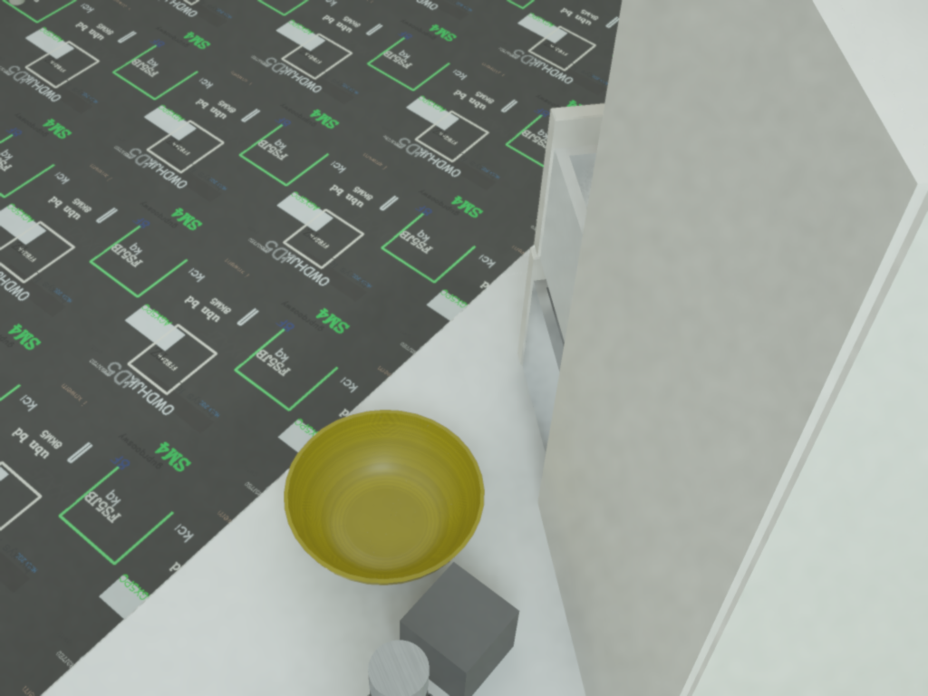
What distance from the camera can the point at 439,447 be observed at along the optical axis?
910 millimetres

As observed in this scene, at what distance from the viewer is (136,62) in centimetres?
214.5

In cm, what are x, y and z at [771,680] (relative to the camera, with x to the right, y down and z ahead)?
(15.2, 16.4, 59.8)

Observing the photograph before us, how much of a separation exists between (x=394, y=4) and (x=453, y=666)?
5.651 feet

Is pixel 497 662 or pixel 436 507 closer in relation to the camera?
pixel 497 662

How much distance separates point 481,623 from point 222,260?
3.871 ft

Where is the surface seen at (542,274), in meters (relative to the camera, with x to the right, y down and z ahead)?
(0.059, -0.055, 0.902)

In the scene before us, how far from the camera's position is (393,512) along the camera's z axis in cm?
90.6

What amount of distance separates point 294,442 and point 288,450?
0.049 feet

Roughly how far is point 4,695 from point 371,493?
0.77 m

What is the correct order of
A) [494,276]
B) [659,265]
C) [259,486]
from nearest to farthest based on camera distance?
[659,265]
[259,486]
[494,276]

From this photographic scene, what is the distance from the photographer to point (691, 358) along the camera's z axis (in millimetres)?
524

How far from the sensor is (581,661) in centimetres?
82.9

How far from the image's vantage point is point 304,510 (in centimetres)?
88.0

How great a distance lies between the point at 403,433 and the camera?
0.92 meters

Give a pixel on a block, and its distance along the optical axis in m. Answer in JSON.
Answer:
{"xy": [460, 631], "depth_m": 0.793}

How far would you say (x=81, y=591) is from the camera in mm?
1519

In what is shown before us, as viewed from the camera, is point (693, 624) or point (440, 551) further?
point (440, 551)
